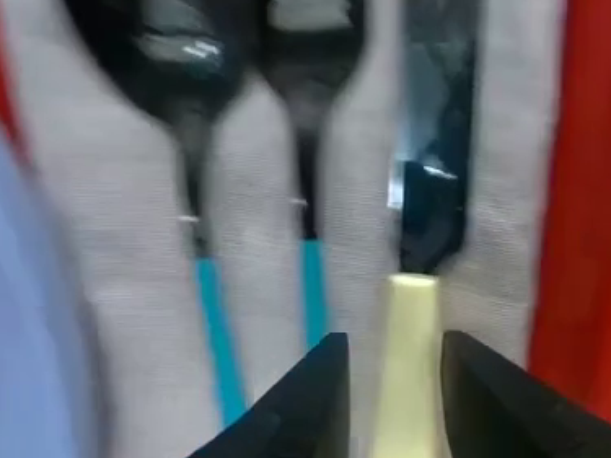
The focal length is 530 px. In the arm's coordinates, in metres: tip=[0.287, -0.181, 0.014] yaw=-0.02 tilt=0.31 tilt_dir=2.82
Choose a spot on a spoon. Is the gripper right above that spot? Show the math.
Spoon: at (162, 49)
Going straight down, the gripper lands at: (399, 331)
Offset right in the picture ≈ -0.055 m
Offset up in the picture ≈ 0.061 m
Picture right, in the arm's axes = (cos(yaw), sin(yaw)) = (cos(-0.02), sin(-0.02)) = (1.000, -0.020)
Picture up, in the arm's axes = (-sin(yaw), cos(yaw)) = (0.020, 1.000)
Move = offset right × picture right + offset up × picture up = -0.055 × (1.000, -0.020) + 0.061 × (0.020, 1.000) = (-0.054, 0.062) m
New position = tip + move = (0.287, -0.181) + (-0.054, 0.062) = (0.233, -0.119) m
Length of the move = √((-0.054)² + 0.062²) = 0.082 m
Lined up (within 0.02 m)? 0.082 ≥ 0.02, so no
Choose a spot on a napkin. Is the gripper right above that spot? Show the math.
Napkin: at (137, 294)
Going straight down, the gripper lands at: (399, 331)
Offset right in the picture ≈ -0.068 m
Offset up in the picture ≈ 0.003 m
Picture right, in the arm's axes = (cos(yaw), sin(yaw)) = (cos(-0.02), sin(-0.02)) = (1.000, -0.020)
Picture up, in the arm's axes = (-sin(yaw), cos(yaw)) = (0.020, 1.000)
Move = offset right × picture right + offset up × picture up = -0.068 × (1.000, -0.020) + 0.003 × (0.020, 1.000) = (-0.068, 0.004) m
New position = tip + move = (0.287, -0.181) + (-0.068, 0.004) = (0.219, -0.177) m
Length of the move = √((-0.068)² + 0.004²) = 0.068 m
Lined up (within 0.02 m)? 0.068 ≥ 0.02, so no
